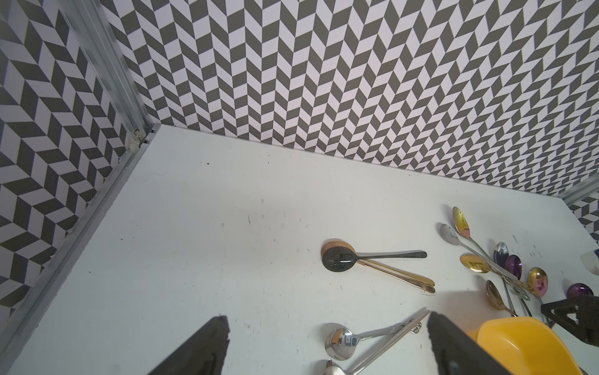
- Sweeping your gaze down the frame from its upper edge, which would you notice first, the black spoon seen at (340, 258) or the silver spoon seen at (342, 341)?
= the black spoon
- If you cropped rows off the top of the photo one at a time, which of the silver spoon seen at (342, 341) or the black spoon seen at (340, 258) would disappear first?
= the black spoon
